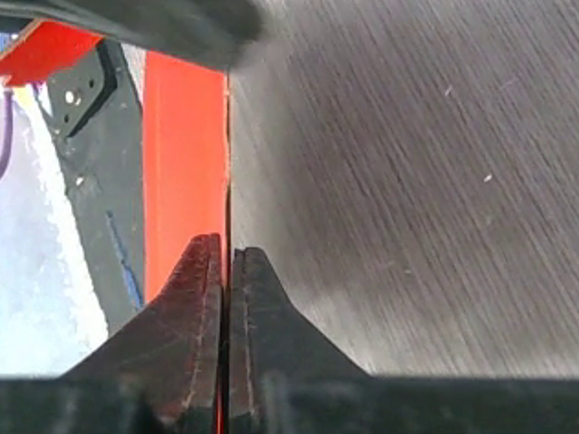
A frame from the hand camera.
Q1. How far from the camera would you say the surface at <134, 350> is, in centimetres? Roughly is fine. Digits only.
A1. 9

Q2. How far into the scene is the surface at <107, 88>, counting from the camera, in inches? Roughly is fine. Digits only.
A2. 17

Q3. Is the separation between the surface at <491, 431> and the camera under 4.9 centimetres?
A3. yes

